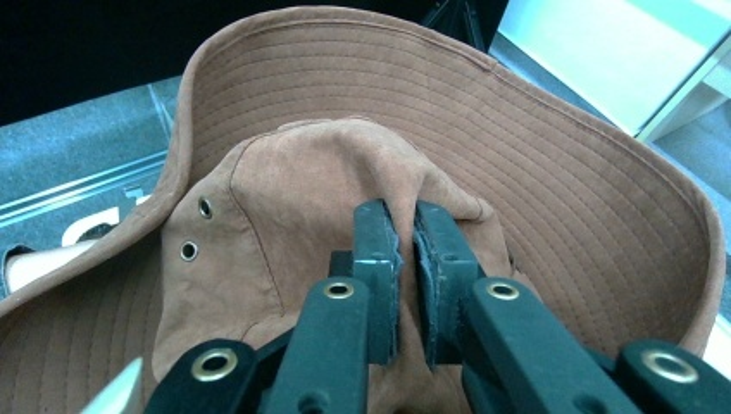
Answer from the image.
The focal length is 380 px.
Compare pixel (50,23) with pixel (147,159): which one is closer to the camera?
pixel (50,23)
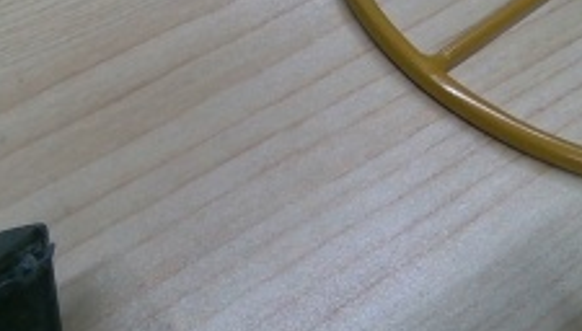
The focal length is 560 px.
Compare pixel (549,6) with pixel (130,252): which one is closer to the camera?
pixel (130,252)
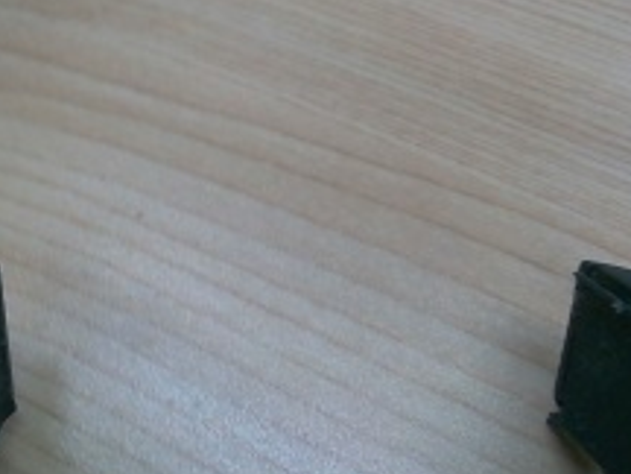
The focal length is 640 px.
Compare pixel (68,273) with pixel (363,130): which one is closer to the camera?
pixel (68,273)
